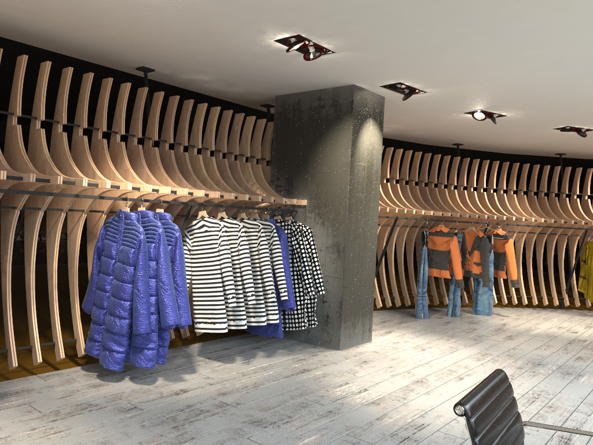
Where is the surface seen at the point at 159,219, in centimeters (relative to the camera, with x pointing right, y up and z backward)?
(-114, -5, -429)

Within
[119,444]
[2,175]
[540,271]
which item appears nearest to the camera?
[119,444]

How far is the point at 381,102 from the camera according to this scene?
5795 mm

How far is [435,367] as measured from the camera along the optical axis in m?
4.90

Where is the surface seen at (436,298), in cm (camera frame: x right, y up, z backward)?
(224, -136, -823)

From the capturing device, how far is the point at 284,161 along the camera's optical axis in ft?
19.5

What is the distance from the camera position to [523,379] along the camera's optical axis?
468cm

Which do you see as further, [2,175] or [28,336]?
[28,336]

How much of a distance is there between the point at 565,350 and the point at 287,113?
4.21m

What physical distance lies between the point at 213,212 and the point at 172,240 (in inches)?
55.2

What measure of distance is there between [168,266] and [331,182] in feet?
7.10

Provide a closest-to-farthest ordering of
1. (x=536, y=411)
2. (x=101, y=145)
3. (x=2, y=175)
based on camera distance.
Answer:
1. (x=2, y=175)
2. (x=536, y=411)
3. (x=101, y=145)

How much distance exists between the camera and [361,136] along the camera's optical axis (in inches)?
216

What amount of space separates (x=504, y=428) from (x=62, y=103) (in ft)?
13.5

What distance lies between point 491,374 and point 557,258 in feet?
53.9

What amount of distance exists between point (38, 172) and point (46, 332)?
2397mm

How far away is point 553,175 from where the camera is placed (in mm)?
9128

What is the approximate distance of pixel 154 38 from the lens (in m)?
4.27

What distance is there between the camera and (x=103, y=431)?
3.10 m

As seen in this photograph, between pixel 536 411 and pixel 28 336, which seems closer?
pixel 536 411

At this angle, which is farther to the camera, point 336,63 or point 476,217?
point 476,217

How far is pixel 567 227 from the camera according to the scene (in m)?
8.41

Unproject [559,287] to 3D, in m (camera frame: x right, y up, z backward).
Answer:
(6.45, -1.82, -12.62)
